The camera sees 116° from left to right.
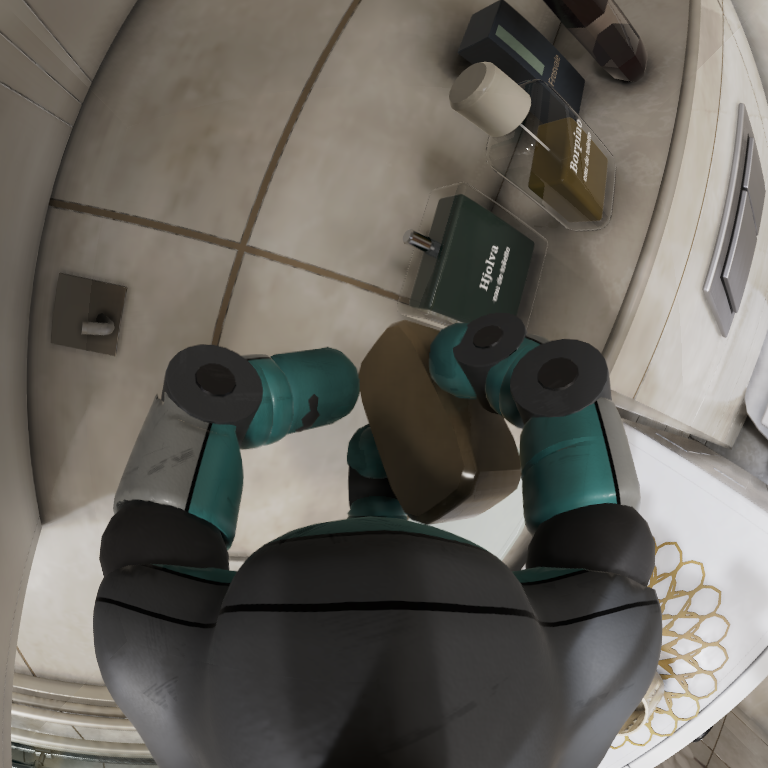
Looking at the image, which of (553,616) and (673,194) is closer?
(553,616)

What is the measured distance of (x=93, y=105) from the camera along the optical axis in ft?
0.468

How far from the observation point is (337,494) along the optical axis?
364 millimetres

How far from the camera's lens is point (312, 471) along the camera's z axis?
33.8 centimetres

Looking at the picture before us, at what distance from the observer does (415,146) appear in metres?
0.252

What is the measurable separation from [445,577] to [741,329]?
62.0cm

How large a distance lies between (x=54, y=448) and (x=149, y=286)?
6.13 inches

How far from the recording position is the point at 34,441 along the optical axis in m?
0.207

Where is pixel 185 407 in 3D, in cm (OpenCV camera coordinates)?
(-4.0, 0.5, 6.9)

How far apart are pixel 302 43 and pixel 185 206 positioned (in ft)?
0.461

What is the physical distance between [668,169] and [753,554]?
0.438 m

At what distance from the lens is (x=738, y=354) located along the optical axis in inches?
16.06

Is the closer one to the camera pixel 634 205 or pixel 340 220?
pixel 634 205

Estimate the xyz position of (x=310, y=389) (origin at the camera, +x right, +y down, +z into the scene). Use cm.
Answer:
(-1.9, 0.1, 9.6)

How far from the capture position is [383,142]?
9.48 inches

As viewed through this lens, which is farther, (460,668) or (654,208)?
(654,208)

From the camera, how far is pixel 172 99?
16.7 centimetres

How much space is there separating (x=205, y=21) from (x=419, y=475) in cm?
29.6

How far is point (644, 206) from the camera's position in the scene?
18.2cm

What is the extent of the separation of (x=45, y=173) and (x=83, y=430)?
0.611 feet

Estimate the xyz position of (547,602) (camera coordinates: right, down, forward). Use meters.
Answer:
(0.022, 0.030, 0.043)
